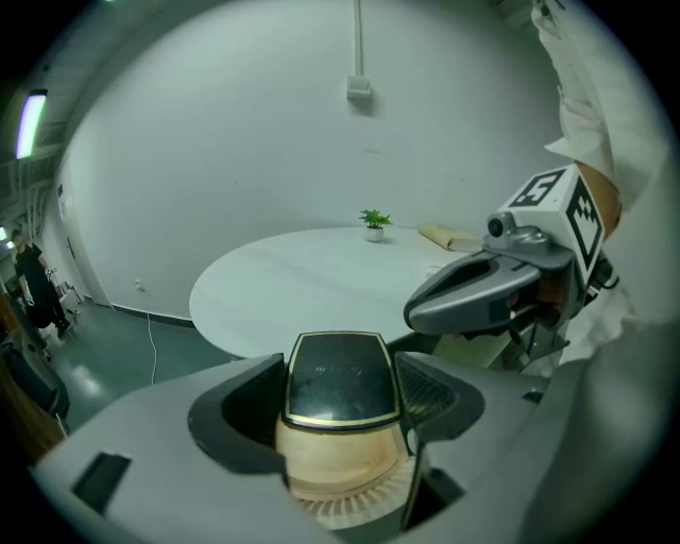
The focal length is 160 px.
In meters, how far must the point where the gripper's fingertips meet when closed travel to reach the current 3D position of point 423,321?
0.057

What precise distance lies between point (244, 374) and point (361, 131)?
786 mm

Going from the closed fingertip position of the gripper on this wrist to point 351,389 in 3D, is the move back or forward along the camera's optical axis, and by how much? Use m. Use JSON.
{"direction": "back", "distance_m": 0.030}

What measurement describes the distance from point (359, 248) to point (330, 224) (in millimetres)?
296

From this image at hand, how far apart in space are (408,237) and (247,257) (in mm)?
562

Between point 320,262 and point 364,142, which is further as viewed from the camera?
point 364,142

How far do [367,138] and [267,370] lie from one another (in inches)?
30.48

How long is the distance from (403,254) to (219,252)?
896 millimetres

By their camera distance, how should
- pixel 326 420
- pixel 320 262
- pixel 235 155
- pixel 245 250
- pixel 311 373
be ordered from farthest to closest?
pixel 235 155 → pixel 245 250 → pixel 320 262 → pixel 311 373 → pixel 326 420

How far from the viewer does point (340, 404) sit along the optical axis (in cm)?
7.3

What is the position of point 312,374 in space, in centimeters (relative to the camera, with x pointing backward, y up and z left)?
(-8.8, -6.2, 1.7)

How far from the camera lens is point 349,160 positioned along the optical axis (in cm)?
57.8

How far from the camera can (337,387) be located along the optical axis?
0.081m

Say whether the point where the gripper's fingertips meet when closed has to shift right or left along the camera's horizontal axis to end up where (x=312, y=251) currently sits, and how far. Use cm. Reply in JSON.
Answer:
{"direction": "left", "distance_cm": 8.6}

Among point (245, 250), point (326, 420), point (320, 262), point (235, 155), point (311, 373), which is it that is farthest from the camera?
point (235, 155)

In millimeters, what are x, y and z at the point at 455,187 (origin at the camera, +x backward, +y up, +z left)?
(-628, 422, -558)

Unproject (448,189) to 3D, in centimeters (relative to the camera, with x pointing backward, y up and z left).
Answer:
(-63.5, 40.8, -52.1)

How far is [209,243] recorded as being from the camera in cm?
72.3

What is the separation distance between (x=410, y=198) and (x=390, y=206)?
105mm

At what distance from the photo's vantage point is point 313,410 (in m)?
0.070

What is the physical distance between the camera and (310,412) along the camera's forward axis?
0.068 metres

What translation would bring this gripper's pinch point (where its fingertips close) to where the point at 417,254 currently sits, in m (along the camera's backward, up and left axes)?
(-0.324, 0.110, -0.212)

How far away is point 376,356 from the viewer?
9.8cm

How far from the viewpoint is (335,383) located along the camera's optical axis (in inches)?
3.29

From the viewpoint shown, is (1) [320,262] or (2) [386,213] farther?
(2) [386,213]

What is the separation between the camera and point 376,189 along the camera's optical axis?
63.9 cm

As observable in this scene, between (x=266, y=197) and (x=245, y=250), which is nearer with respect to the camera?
(x=245, y=250)
